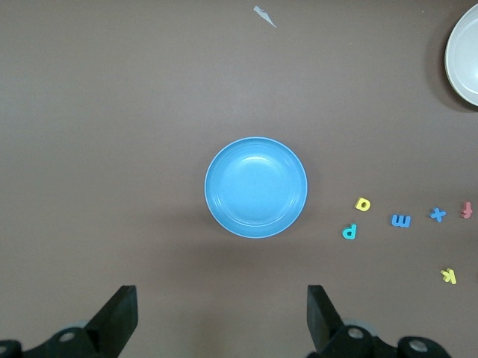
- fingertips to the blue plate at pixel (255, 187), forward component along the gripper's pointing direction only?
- 41 cm.
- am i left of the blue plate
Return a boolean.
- True
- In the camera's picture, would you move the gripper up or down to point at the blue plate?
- Up.
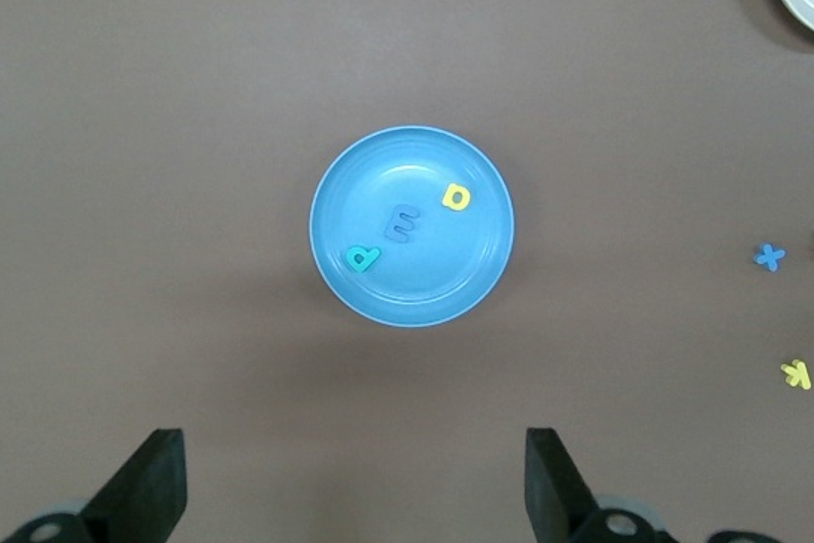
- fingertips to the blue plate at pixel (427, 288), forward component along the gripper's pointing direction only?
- 42 cm.
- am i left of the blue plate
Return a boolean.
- True
